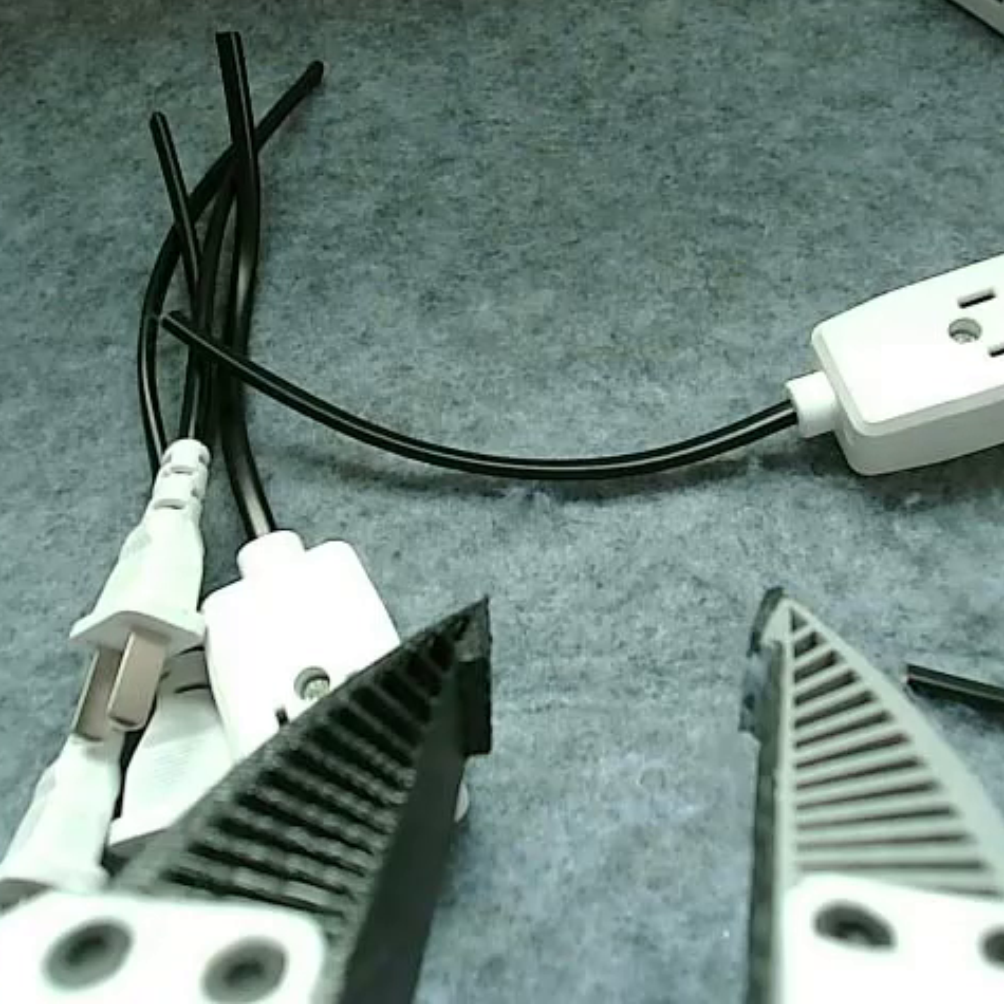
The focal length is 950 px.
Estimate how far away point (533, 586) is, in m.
0.173
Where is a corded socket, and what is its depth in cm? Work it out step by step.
Location: (977, 358)
Edges: (932, 277), (986, 446)
Span in pixels = sqrt((986 - 932)^2 + (446 - 277)^2) = 177 px
True span: about 3.2 cm
Distance from the camera = focal length * true span / span in pixels = 950 * 3.2 / 177 = 17.2 cm
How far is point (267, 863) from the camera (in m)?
0.084
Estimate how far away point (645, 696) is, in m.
0.162
